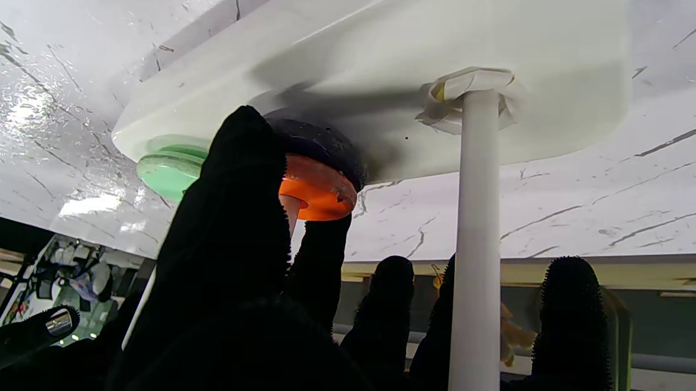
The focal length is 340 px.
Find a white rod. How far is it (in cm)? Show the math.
Position in the image: (476, 304)
Endpoints: (457, 240), (499, 241)
Size in pixels = √((499 − 457)² + (241 − 240)²) = 42 px
True size ≈ 1.0 cm
Depth = focal length × true size ÷ size in pixels = 340 × 1.0 ÷ 42 = 8.1 cm
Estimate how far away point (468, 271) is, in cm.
8.2
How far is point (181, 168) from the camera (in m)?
0.151
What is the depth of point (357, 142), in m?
0.129
